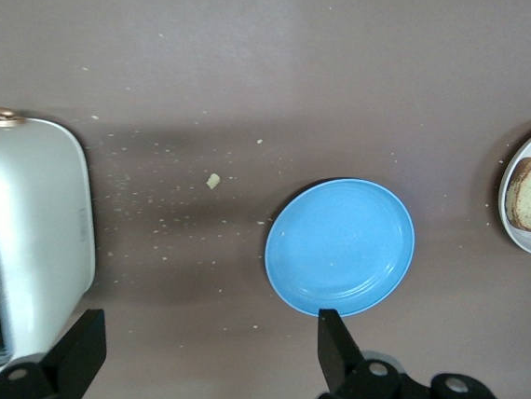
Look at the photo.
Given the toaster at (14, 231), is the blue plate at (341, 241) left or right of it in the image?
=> right
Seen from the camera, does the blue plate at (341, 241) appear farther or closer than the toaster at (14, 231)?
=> farther
